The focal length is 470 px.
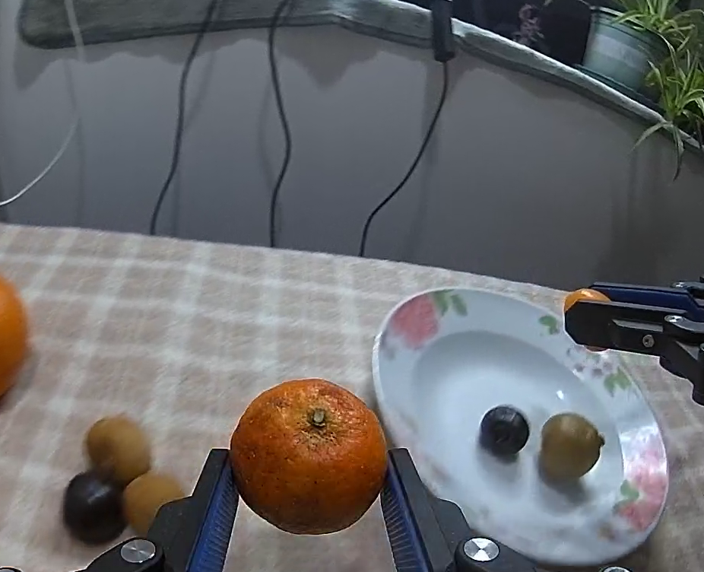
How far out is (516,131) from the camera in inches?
19.26

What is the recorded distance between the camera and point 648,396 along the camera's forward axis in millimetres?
302

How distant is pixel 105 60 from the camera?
1.226ft

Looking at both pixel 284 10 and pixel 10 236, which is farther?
pixel 284 10

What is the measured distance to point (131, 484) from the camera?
0.467 feet

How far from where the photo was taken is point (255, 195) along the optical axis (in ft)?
1.614

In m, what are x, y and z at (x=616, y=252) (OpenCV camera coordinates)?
(0.390, -0.058, 0.611)

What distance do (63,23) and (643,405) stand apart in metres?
0.553

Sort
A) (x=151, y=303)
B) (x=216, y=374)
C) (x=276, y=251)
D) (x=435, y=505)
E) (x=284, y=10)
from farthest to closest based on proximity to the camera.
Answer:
(x=284, y=10)
(x=276, y=251)
(x=151, y=303)
(x=216, y=374)
(x=435, y=505)

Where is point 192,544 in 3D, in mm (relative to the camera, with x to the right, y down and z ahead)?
(-28, 46, 70)

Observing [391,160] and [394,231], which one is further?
[394,231]

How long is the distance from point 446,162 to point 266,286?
0.301 meters

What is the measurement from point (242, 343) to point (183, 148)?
293 millimetres

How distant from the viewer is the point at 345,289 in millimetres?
309

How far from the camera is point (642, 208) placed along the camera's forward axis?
22.44 inches

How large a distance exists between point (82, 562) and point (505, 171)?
0.533 metres

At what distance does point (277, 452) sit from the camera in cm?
9.4

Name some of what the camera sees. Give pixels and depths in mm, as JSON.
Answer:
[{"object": "flowered plate", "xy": [410, 361], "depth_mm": 229}, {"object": "dark round fruit", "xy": [503, 431], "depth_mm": 208}, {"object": "checked cloth", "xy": [243, 308], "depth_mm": 266}, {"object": "mandarin", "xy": [309, 454], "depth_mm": 94}, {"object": "potted plant", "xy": [635, 38], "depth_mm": 478}, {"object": "greenish-brown fruit", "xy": [570, 446], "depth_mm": 197}]
